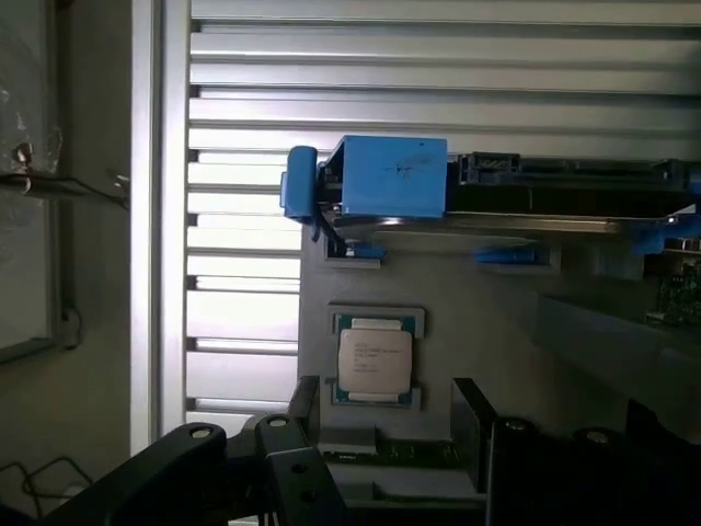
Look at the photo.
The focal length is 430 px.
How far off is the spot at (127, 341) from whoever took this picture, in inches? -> approx. 43.8 inches
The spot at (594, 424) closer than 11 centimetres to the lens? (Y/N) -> N
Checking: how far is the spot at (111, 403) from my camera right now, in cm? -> approx. 112.5 centimetres
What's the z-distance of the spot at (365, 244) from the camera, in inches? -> approx. 9.7 inches
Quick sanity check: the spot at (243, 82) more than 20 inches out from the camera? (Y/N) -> N
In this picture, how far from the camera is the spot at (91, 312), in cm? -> approx. 111.4 centimetres
